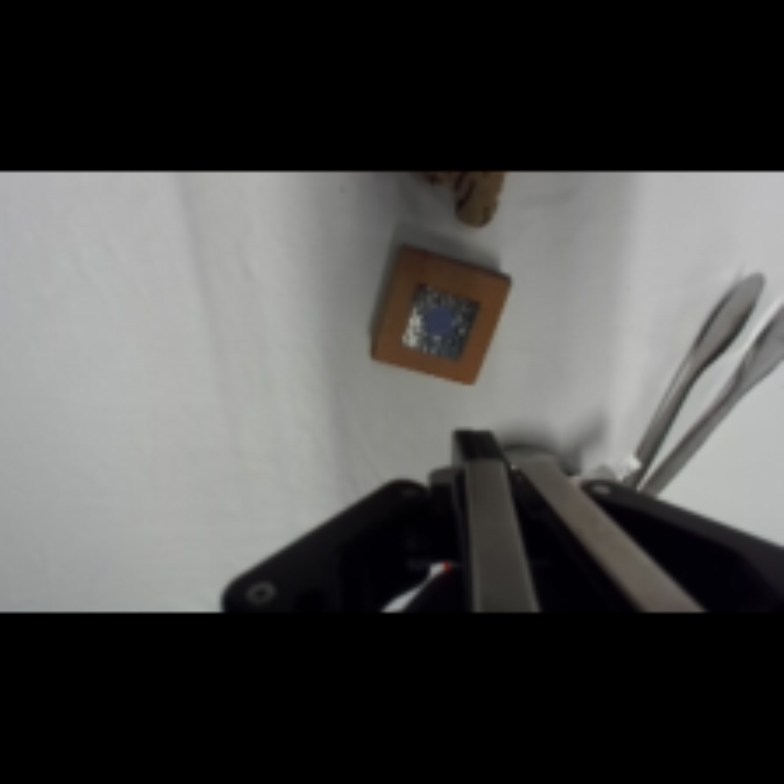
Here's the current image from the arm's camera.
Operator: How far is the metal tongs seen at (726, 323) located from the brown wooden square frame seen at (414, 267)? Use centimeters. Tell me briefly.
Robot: Best guess: 28.6 cm.
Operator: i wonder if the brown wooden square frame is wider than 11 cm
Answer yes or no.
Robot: No.
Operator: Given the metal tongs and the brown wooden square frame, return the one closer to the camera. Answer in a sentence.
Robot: The closer one is the brown wooden square frame.
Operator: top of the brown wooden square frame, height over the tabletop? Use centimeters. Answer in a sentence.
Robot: It reaches 3.7 cm.
